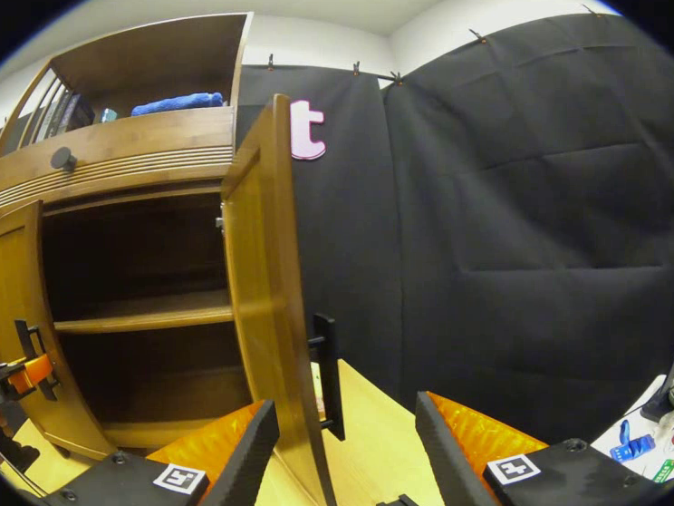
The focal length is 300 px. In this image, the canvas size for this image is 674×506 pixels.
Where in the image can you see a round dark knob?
(63, 160)

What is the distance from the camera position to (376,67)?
1296mm

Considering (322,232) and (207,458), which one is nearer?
(207,458)

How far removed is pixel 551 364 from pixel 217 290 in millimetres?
1017

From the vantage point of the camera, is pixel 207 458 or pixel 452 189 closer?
pixel 207 458

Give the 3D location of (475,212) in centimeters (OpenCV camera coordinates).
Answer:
(49.2, -17.2, 94.7)

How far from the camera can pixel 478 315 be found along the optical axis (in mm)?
921

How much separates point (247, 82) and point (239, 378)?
1.322 metres

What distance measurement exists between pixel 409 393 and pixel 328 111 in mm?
1535

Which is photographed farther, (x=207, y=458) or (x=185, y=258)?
(x=185, y=258)

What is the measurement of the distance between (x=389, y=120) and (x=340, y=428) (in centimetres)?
145.0

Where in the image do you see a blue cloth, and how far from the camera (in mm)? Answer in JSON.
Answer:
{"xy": [177, 102], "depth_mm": 420}

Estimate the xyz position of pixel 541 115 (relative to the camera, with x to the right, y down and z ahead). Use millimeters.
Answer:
(643, -517, 652)

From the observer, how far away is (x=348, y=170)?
1.189 metres

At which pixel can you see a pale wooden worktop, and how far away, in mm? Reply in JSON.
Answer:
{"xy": [370, 461], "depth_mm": 468}

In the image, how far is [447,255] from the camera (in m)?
1.056

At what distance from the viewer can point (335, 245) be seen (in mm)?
1171

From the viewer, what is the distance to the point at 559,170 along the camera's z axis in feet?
2.106

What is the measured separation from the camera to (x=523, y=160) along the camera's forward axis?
752 millimetres

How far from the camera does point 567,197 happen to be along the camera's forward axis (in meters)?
0.632
